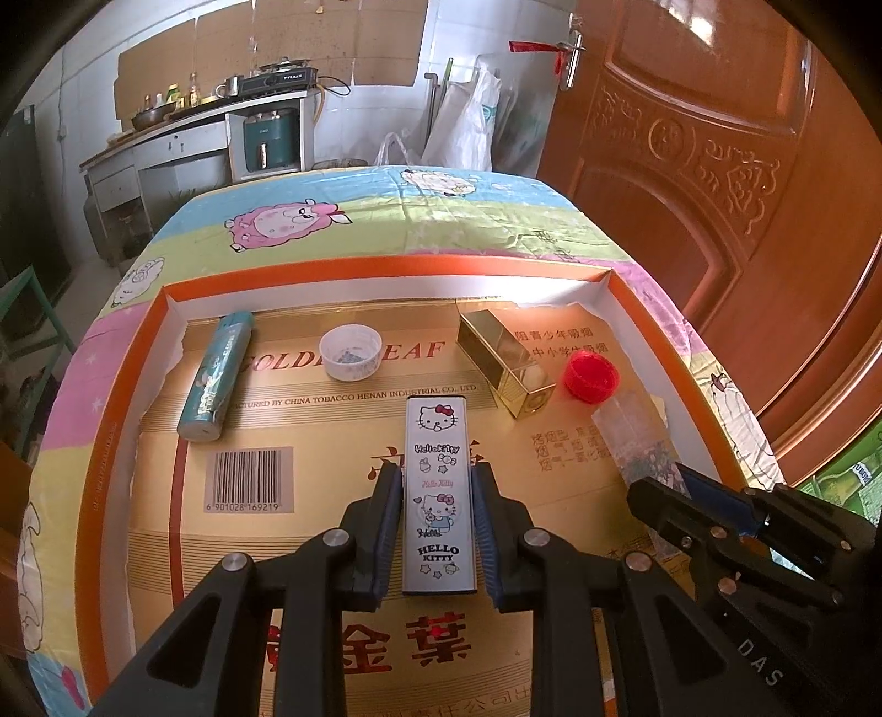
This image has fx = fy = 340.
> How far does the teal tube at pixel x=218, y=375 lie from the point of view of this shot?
13.5 cm
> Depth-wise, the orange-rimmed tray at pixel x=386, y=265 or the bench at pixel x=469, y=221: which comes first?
the orange-rimmed tray
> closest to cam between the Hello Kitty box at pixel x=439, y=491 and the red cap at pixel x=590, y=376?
the Hello Kitty box
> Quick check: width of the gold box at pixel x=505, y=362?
2.4 cm
